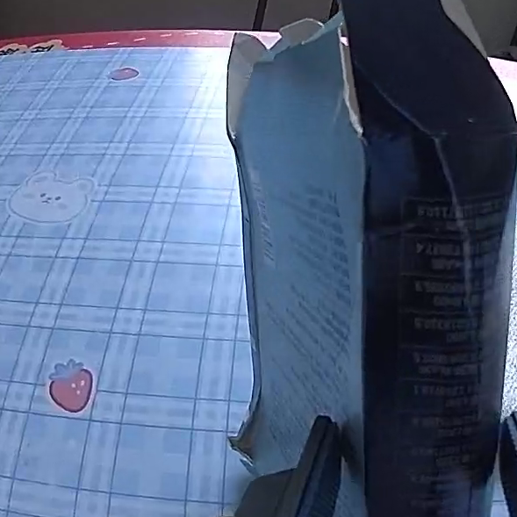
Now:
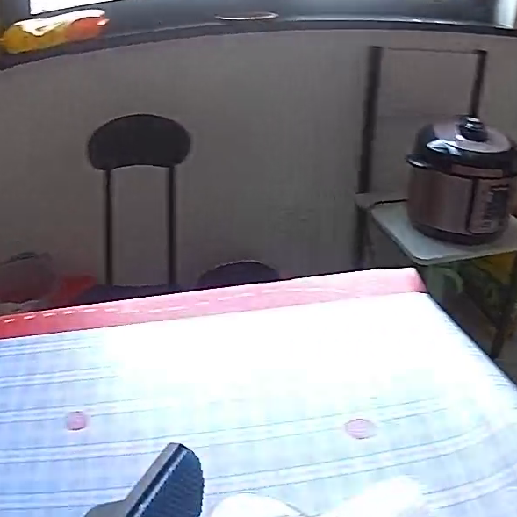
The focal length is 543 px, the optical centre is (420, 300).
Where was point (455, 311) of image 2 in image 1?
out of view
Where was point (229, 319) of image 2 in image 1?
hidden
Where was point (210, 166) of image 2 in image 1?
out of view
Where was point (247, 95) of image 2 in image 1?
out of view
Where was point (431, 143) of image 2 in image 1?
out of view
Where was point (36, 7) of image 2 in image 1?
out of view
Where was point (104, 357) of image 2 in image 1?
hidden
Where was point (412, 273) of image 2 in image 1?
out of view
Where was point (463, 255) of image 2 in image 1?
out of view
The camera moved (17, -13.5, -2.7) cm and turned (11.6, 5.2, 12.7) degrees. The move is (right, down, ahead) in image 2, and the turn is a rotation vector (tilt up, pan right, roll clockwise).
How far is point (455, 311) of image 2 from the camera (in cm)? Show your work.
In image 1: out of view, so can't triangulate
Depth: about 177.8 cm
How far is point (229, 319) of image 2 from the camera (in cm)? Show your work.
In image 1: hidden, so can't triangulate
Depth: about 55.9 cm
